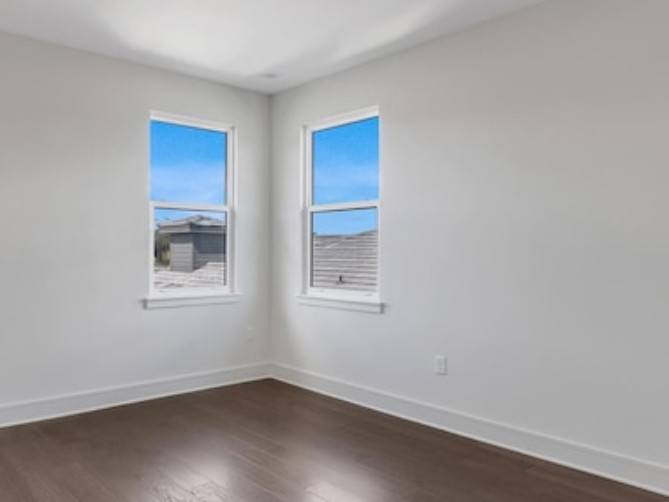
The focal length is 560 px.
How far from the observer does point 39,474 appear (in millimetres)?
2722

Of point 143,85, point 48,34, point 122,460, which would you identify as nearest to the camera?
point 122,460

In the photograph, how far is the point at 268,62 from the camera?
4.27 meters

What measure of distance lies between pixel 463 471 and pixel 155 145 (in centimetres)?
324

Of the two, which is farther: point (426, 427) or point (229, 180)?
point (229, 180)

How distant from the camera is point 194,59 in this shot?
4119mm

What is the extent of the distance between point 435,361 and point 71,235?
107 inches

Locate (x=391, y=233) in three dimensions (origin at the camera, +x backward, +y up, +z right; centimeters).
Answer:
(-421, 13, 40)

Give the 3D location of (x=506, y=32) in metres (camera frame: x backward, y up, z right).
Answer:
(-3.61, 1.33, 1.02)

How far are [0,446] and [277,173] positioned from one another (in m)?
3.13

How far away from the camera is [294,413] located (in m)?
4.07

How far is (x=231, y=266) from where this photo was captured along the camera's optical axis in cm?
489

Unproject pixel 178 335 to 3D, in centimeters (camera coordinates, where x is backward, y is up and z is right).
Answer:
(-442, -70, -129)

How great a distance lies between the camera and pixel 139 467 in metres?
2.92

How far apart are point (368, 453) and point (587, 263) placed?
1626 millimetres

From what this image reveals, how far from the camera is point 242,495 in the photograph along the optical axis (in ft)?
8.78

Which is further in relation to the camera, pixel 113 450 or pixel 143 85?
pixel 143 85

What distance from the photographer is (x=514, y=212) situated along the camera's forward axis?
11.7 feet

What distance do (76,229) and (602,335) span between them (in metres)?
3.38

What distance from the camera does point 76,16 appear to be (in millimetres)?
3269

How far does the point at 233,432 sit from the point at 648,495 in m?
2.29

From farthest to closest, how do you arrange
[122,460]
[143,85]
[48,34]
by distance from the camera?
[143,85]
[48,34]
[122,460]

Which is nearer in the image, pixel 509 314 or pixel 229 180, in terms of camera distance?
pixel 509 314
